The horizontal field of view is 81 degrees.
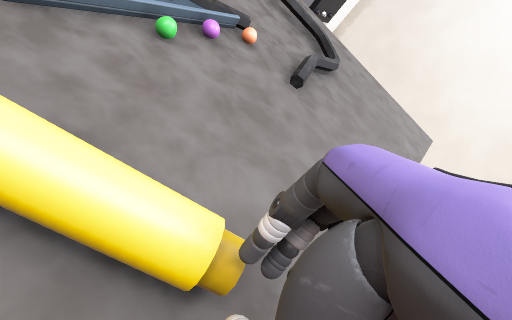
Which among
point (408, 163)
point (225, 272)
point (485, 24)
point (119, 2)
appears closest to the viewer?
point (408, 163)

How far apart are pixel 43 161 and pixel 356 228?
15.3cm

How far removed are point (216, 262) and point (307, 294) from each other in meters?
0.112

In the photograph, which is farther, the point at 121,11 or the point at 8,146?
the point at 121,11

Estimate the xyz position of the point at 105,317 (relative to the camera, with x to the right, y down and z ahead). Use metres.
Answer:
(-0.086, 0.090, 0.171)

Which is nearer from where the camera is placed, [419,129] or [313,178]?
[313,178]

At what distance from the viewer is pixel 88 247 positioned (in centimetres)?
18.7

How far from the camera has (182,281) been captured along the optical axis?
6.99 inches

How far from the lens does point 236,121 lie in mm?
356

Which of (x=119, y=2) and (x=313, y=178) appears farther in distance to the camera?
(x=119, y=2)

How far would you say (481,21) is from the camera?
2.314 meters

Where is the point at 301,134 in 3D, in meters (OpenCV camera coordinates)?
(0.064, -0.036, 0.426)

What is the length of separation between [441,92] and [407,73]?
0.326 m

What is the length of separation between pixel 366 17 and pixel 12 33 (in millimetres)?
3050

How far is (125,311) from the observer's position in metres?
0.178

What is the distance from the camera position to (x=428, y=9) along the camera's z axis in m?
2.487

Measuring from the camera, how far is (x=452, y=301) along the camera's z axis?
0.170 ft

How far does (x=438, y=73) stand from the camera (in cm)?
256.1

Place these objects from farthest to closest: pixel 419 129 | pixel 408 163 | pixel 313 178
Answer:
pixel 419 129, pixel 313 178, pixel 408 163

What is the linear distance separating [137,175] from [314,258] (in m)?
0.131

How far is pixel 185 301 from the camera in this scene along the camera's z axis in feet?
0.660

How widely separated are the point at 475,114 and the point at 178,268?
2999 millimetres

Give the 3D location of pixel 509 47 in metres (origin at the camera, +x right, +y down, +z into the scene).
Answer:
(1.904, -0.845, 2.260)
